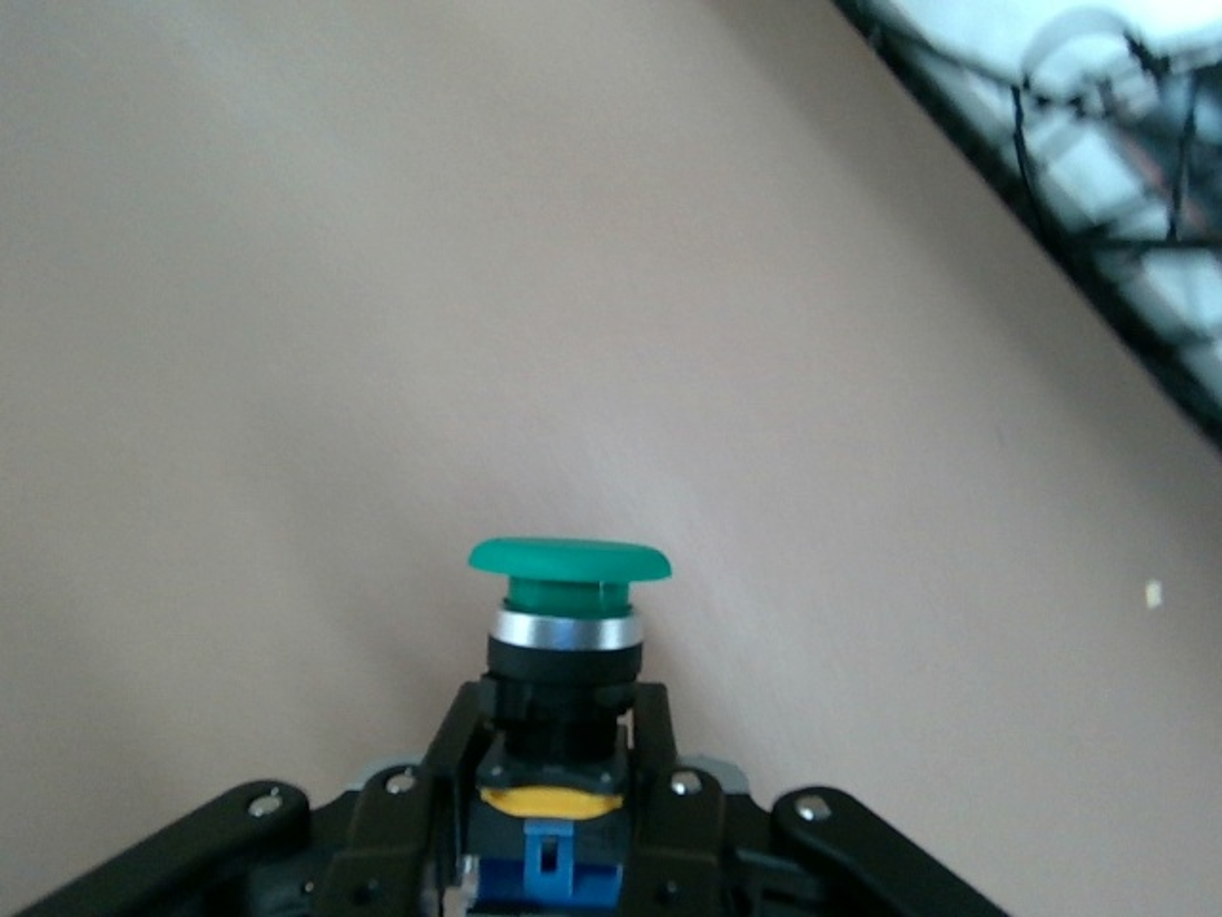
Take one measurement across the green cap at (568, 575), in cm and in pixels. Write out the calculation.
Actual size: about 1.3 cm
Opposite edges: (567, 615), (570, 541)
Size in the image = sqrt((570 - 567)^2 + (615 - 541)^2) = 74 px
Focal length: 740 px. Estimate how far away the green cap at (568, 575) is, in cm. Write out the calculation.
Depth = focal length * actual size / size in the image = 740 * 1.3 / 74 = 13.0 cm
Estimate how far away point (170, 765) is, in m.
0.26
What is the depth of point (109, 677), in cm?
26.7
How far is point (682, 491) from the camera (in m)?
0.28
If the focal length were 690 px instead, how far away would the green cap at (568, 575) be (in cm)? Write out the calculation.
Depth = focal length * actual size / size in the image = 690 * 1.3 / 74 = 12.1 cm
